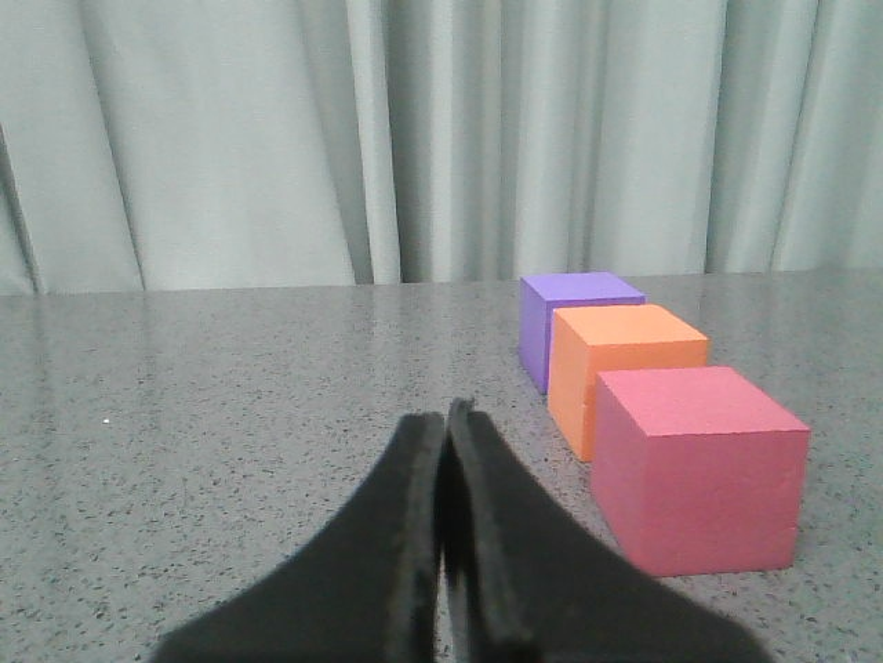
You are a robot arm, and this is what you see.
Left/right direction to push the purple cube at (544, 293) to the pink block at (697, 468): right.
Toward the purple cube at (544, 293), the pink block at (697, 468) must move in the image in this vertical direction: up.
the on-screen vertical direction for getting the pink block at (697, 468) to the orange cube at (596, 339) is up
toward the purple cube at (544, 293), the camera-relative depth direction for the pink block at (697, 468): farther
